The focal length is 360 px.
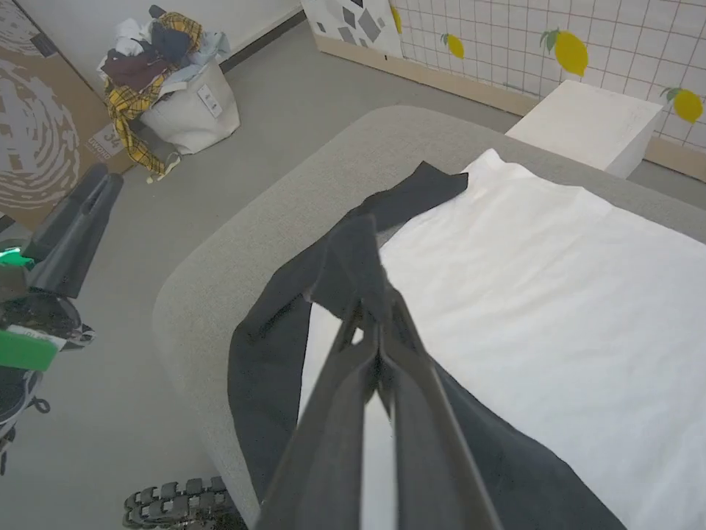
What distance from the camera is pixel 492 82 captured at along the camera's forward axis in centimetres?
101.4

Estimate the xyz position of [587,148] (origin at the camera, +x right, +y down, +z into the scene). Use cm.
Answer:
(46.8, -23.3, 70.0)

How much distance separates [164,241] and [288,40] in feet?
4.221

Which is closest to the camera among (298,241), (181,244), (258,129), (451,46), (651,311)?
(651,311)

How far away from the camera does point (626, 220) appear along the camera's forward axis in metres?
0.348

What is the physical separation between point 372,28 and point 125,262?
1188mm

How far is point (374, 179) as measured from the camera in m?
0.495

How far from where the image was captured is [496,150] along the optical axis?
0.469m

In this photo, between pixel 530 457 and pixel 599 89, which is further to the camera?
pixel 599 89

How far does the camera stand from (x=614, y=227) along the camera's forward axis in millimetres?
346

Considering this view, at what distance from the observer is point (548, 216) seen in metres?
0.373

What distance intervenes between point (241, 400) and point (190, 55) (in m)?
1.304

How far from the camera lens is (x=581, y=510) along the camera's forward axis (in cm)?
22.6

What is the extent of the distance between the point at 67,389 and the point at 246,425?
109.4 centimetres

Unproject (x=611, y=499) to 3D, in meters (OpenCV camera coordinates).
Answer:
(0.172, 0.156, 0.230)

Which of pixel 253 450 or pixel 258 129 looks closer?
pixel 253 450

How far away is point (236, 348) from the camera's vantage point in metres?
0.387

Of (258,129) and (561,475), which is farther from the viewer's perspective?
(258,129)

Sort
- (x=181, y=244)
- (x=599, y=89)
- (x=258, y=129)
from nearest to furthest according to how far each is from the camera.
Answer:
1. (x=599, y=89)
2. (x=181, y=244)
3. (x=258, y=129)

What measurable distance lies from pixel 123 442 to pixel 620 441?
3.555ft

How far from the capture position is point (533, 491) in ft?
0.774

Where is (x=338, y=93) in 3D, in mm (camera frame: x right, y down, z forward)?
(-54, -669, 1401)

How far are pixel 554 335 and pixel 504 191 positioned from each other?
0.179 meters
